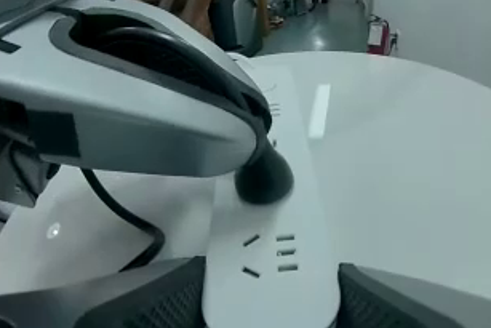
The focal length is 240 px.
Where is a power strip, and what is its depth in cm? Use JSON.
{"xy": [271, 296], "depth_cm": 8.0}
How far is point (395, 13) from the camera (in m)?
1.286
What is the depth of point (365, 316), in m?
0.069
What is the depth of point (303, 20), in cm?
323.2
